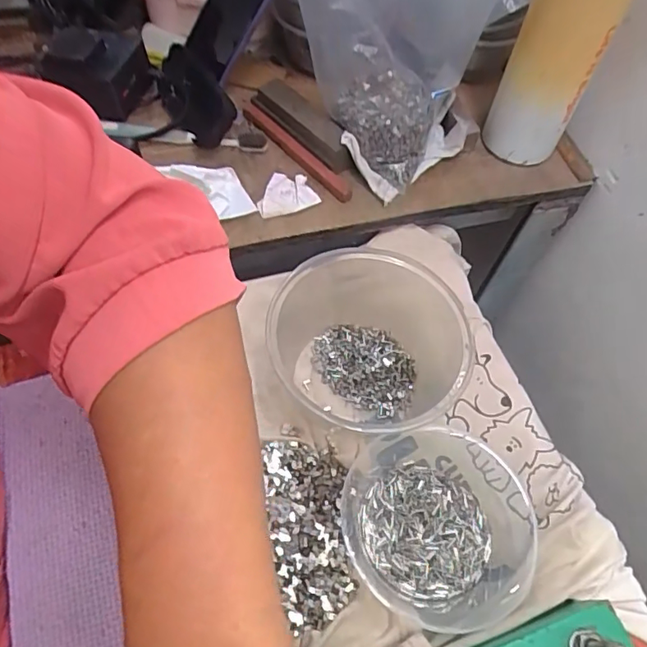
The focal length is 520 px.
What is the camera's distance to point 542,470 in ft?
1.298

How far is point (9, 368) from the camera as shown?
41.6 centimetres

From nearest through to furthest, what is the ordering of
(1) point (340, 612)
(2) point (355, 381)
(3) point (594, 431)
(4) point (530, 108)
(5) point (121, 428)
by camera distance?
(5) point (121, 428)
(1) point (340, 612)
(2) point (355, 381)
(4) point (530, 108)
(3) point (594, 431)

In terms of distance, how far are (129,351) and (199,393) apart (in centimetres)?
2.9

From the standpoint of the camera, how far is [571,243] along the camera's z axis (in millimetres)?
559

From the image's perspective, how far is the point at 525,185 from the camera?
490 mm

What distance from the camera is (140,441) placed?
0.174 metres

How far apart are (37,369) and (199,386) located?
0.950 ft

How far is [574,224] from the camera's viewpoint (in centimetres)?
54.4

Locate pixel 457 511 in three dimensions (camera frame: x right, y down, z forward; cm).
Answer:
(9.5, 13.2, 36.8)

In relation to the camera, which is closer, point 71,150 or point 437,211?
point 71,150

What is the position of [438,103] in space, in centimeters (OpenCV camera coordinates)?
(11.2, -21.3, 50.7)

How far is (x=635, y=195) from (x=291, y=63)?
36.1 cm

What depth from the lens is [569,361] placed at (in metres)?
0.609

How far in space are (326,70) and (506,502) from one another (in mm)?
425

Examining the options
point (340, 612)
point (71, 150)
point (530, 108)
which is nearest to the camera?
point (71, 150)

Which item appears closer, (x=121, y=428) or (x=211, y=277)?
(x=121, y=428)

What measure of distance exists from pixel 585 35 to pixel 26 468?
526mm

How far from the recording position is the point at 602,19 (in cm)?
38.8

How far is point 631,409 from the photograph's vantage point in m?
0.550

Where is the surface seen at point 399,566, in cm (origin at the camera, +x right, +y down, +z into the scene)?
(5.0, 16.0, 34.3)

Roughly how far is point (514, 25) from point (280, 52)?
233 millimetres

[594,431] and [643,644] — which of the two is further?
[594,431]
